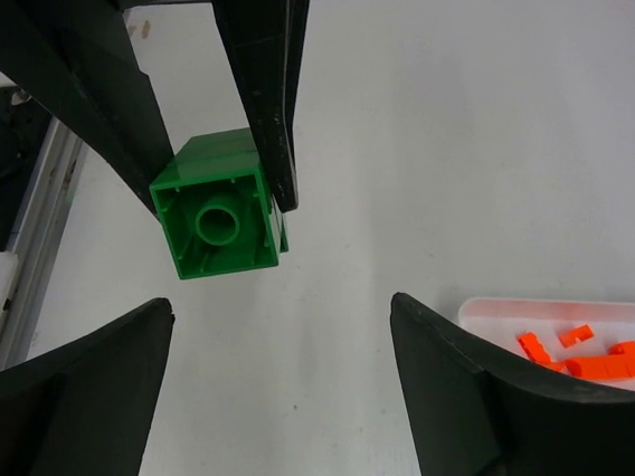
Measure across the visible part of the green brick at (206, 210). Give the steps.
Real span ≈ 3.4 cm
Endpoints: (162, 226), (268, 189)
Span in the image = sqrt((268 - 162)^2 + (226 - 189)^2) = 112 px
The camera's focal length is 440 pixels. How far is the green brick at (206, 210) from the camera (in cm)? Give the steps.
Depth = focal length * real span / span in the image = 440 * 3.4 / 112 = 13.4 cm
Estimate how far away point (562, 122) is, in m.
0.415
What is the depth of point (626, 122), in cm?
41.0
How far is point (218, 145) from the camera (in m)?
0.156
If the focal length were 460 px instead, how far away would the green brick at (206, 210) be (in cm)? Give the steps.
Depth = focal length * real span / span in the image = 460 * 3.4 / 112 = 14.0 cm
